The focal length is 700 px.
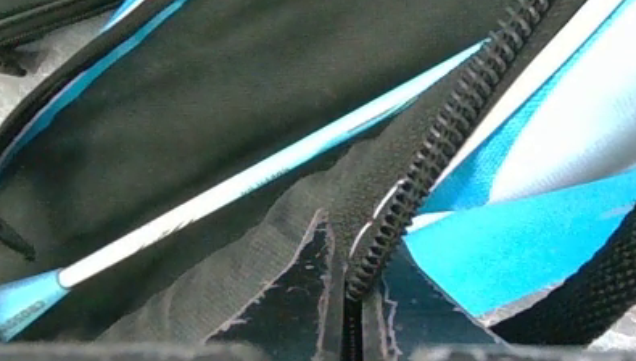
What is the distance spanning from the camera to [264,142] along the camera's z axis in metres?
0.248

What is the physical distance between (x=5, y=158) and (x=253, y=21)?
12.5 cm

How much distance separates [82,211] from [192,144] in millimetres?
54

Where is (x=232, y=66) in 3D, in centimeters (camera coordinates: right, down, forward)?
(-2.9, -4.0, 24.5)

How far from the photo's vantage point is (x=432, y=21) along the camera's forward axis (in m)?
0.219

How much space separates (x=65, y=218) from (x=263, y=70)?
10.2cm

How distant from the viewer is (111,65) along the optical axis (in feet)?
0.872

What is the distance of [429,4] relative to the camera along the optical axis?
216 millimetres

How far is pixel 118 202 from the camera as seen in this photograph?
0.889ft

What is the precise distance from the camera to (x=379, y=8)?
0.219 meters

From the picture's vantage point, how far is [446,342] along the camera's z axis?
0.079 meters

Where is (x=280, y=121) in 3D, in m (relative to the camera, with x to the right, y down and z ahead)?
(-0.012, -0.021, 0.244)

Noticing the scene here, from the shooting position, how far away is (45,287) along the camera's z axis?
263 mm

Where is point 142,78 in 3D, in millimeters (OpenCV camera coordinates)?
(-65, -39, 263)

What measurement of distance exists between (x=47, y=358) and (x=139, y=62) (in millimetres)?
239

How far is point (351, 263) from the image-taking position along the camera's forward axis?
0.109 metres
